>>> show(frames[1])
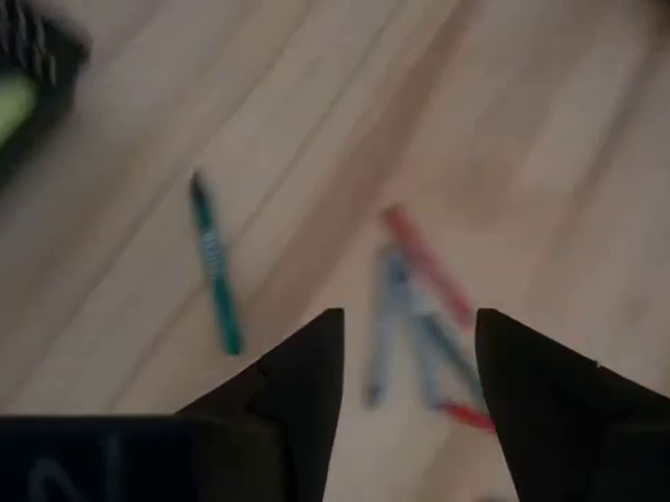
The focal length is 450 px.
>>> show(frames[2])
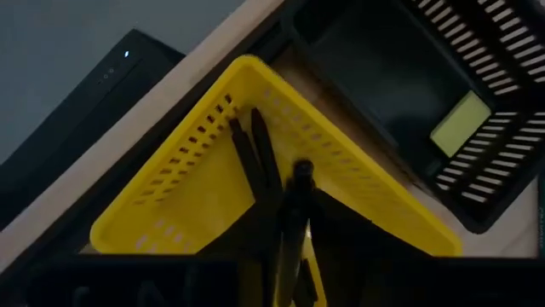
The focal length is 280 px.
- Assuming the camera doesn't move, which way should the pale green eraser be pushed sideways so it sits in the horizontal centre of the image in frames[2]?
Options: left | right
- left
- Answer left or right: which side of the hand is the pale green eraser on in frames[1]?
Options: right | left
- left
